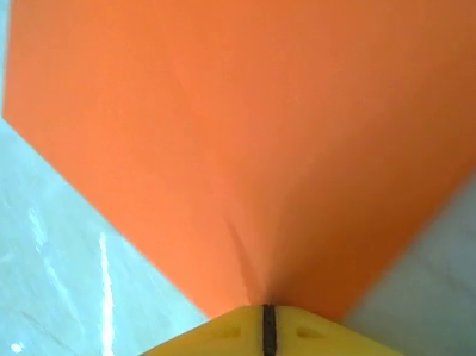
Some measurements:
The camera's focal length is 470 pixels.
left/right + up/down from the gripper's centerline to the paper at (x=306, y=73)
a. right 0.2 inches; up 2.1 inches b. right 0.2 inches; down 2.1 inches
a

